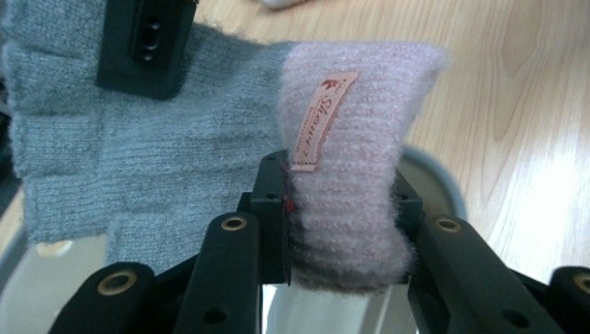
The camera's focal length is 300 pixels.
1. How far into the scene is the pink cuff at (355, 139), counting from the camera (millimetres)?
83 millimetres
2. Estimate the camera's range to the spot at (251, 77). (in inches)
5.3 inches
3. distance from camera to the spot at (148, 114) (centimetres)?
12.6 centimetres
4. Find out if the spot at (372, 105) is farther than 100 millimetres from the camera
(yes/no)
no
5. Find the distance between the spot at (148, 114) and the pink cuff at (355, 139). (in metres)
0.091 metres
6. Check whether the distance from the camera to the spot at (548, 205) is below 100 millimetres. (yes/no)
no
